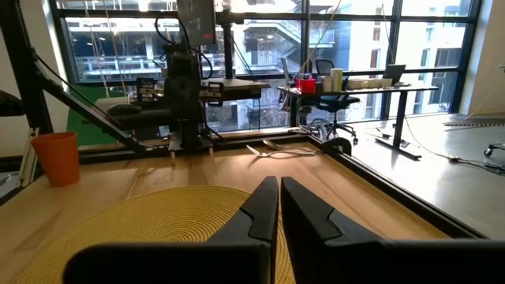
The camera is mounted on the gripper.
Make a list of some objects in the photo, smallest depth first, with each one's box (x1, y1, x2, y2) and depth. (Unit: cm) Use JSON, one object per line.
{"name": "yellow woven placemat", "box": [13, 186, 294, 284], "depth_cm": 43.4}
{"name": "orange plastic cup", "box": [31, 133, 80, 187], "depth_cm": 53.0}
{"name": "standing desk", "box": [82, 78, 271, 129], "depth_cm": 111.2}
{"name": "black monitor", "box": [177, 0, 215, 46], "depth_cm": 114.6}
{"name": "red container", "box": [301, 79, 316, 94], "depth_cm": 236.0}
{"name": "black monitor", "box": [383, 65, 406, 85], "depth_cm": 273.6}
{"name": "black office chair", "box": [316, 59, 360, 144], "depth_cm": 285.4}
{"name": "black office chair", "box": [279, 58, 318, 125], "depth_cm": 288.6}

